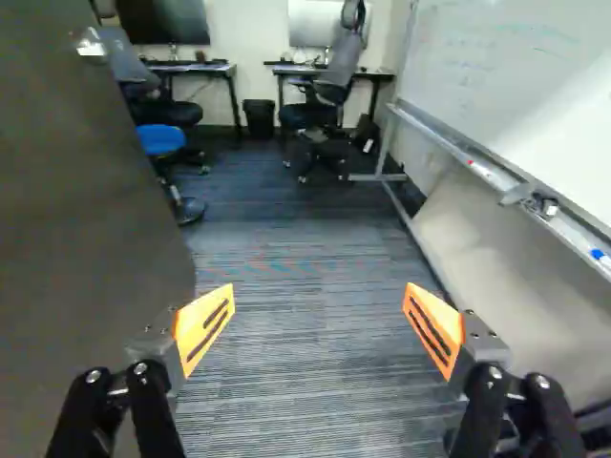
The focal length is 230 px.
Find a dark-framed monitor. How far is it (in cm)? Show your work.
Pixel: (149, 21)
Endpoints: (121, 22), (206, 22)
Span in pixels = 206 - 121 = 85 px
Physical span ≈ 79.2 cm
Distance = focal length × physical span / span in pixels = 230 × 79.2 / 85 = 214.3 cm
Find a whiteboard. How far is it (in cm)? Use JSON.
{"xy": [514, 72], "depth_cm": 73.6}
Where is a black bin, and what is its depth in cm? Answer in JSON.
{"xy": [260, 110], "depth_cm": 265.9}
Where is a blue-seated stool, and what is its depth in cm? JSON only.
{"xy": [162, 140], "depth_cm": 122.0}
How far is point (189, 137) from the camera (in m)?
2.777
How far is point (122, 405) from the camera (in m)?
0.100
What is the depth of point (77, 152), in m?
0.493
